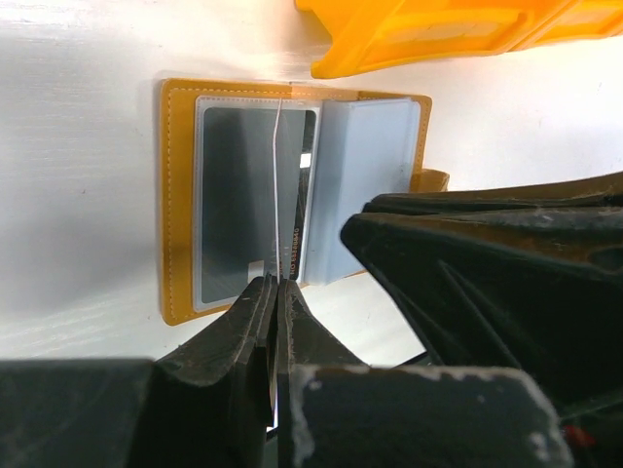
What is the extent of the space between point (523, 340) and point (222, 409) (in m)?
0.099

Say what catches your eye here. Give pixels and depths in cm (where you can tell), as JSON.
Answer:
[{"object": "thin clear leaf", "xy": [276, 175]}, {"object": "orange tray", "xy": [420, 28], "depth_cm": 16.0}, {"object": "card holder", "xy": [177, 245], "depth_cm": 17.3}]

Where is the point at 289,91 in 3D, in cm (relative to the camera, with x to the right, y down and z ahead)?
(-1.0, -6.2, 18.4)

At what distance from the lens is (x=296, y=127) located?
0.189 meters

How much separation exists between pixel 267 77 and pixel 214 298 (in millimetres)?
99

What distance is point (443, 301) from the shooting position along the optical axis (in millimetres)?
134

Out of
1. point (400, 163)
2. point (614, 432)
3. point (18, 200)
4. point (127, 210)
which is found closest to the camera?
point (614, 432)

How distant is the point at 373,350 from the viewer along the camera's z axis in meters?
0.301

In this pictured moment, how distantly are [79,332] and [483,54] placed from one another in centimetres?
22.1

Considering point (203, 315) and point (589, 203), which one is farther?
point (203, 315)

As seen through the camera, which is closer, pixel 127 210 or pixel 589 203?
pixel 589 203

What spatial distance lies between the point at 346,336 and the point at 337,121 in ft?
0.463

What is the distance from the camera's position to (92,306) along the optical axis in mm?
162

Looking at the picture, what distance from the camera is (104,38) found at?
135 mm

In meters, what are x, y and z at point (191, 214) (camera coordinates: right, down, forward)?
(-0.050, -0.008, 0.172)

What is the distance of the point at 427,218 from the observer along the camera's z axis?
133mm

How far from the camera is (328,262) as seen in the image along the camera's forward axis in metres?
0.222

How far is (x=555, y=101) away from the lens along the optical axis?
1.113 ft
